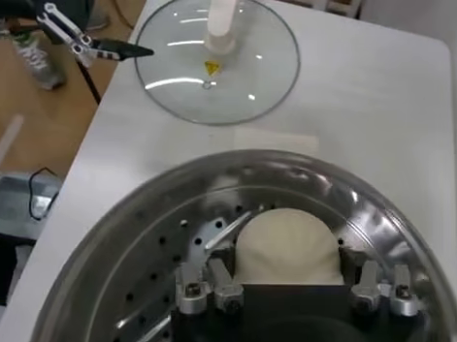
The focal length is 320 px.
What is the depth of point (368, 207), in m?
0.269
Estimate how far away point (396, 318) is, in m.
0.144
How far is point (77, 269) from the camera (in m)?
0.220
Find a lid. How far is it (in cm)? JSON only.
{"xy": [217, 89], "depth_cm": 52.8}
